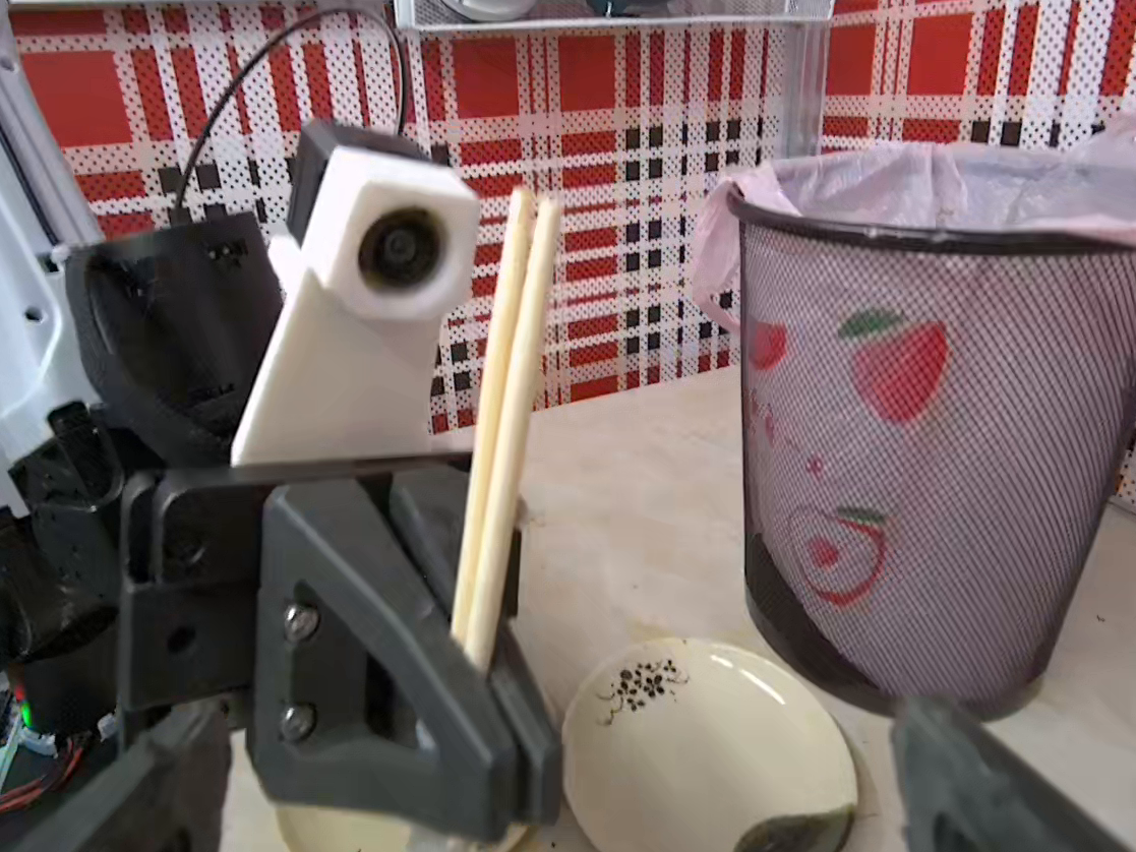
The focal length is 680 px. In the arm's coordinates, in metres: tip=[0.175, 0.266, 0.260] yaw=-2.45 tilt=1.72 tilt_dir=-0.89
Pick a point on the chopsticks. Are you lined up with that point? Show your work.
Chopsticks: pixel (505, 402)
Going straight down, the gripper lands: below the image
Gap right in the image ≈ -0.008 m
Gap up in the image ≈ 0.033 m
Image right, in the arm's axes = (cos(yaw), sin(yaw)) = (cos(-2.45), sin(-2.45)) = (-0.770, -0.638)
Image up, in the arm's axes = (-sin(yaw), cos(yaw)) = (0.638, -0.770)
Move = gap right × image right + gap up × image up = -0.008 × (-0.770, -0.638) + 0.033 × (0.638, -0.770) = (0.027, -0.020) m
Target = tip + move = (0.175, 0.266) + (0.027, -0.020) = (0.202, 0.246) m
Distance to move = √(0.027² + (-0.020)²) = 0.034 m
Lined up (within 0.02 m)? 0.034 ≥ 0.02, so no
